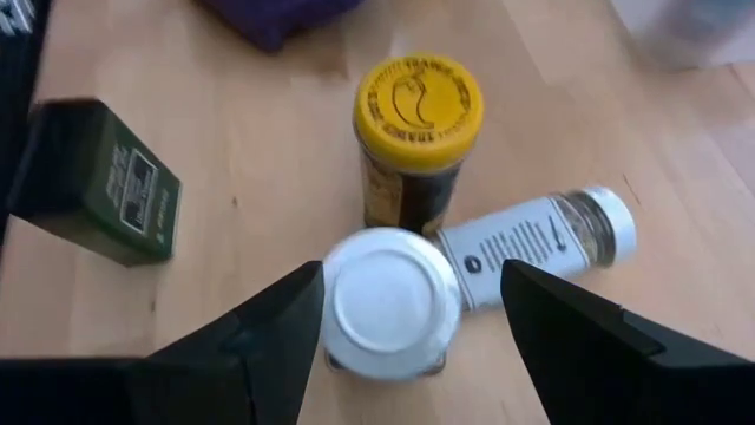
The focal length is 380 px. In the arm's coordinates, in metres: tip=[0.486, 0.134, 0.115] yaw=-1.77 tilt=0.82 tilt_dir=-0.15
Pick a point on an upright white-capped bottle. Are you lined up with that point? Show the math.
Upright white-capped bottle: pixel (389, 300)
Spot straight below the gripper: (413, 283)
Error right in the picture ≈ -0.007 m
Error up in the picture ≈ -0.005 m
Picture right, in the arm's axes = (cos(yaw), sin(yaw)) = (cos(-1.77), sin(-1.77)) = (-0.198, -0.980)
Picture up, in the arm's axes = (-sin(yaw), cos(yaw)) = (0.980, -0.198)
Move = error right * picture right + error up * picture up = -0.007 * (-0.198, -0.980) + (-0.005) * (0.980, -0.198) = (-0.004, 0.008) m
Goal = tip + move = (0.486, 0.134) + (-0.004, 0.008) = (0.482, 0.142) m
Distance to move = sqrt((-0.004)^2 + 0.008^2) = 0.009 m
Lined up (within 0.02 m)? 0.009 < 0.02, so yes
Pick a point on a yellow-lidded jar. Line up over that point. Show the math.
Yellow-lidded jar: pixel (420, 130)
Spot straight below the gripper: (413, 283)
Error right in the picture ≈ 0.004 m
Error up in the picture ≈ 0.055 m
Picture right, in the arm's axes = (cos(yaw), sin(yaw)) = (cos(-1.77), sin(-1.77)) = (-0.198, -0.980)
Picture up, in the arm's axes = (-sin(yaw), cos(yaw)) = (0.980, -0.198)
Move = error right * picture right + error up * picture up = 0.004 * (-0.198, -0.980) + 0.055 * (0.980, -0.198) = (0.053, -0.015) m
Goal = tip + move = (0.486, 0.134) + (0.053, -0.015) = (0.539, 0.119) m
Distance to move = sqrt(0.053^2 + (-0.015)^2) = 0.055 m
Lined up already (within 0.02 m)? 0.055 >= 0.02, so no
